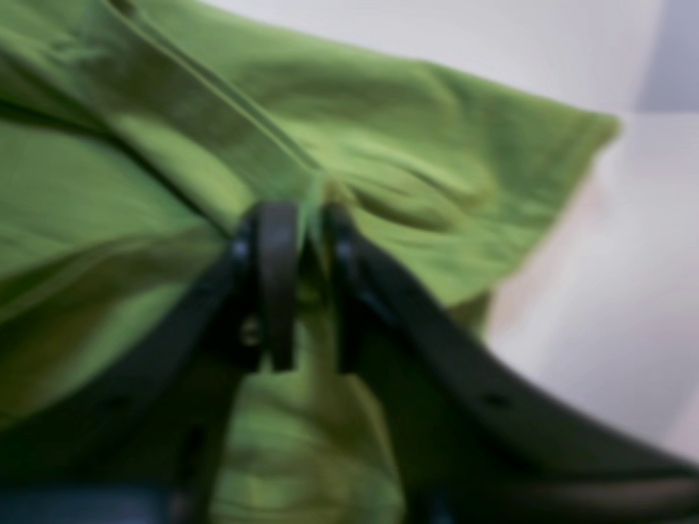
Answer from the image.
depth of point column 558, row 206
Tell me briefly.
6.5 in from the camera.
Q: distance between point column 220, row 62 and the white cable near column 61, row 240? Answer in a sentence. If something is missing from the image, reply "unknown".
unknown
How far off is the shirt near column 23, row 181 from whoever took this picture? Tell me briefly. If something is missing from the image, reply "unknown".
5.0 in, roughly.
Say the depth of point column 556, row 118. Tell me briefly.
Roughly 6.4 in.
